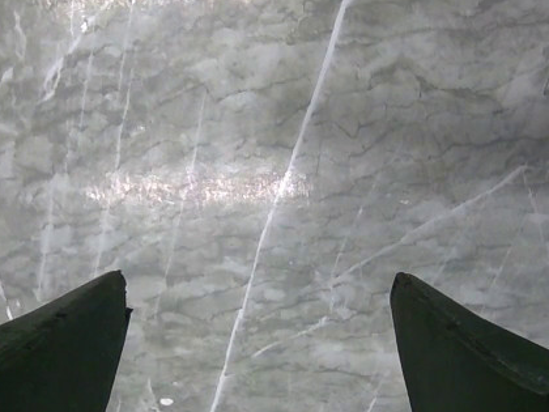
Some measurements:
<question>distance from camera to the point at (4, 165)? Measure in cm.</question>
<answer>24.5 centimeters.</answer>
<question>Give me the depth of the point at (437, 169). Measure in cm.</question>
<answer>20.1 centimeters.</answer>
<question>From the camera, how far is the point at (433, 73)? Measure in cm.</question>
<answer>18.9 centimeters.</answer>
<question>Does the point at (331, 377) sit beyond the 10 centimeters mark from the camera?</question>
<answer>Yes.</answer>
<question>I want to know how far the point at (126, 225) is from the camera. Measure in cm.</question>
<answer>24.3 centimeters.</answer>
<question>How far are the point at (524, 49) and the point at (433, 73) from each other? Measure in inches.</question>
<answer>1.2 inches.</answer>
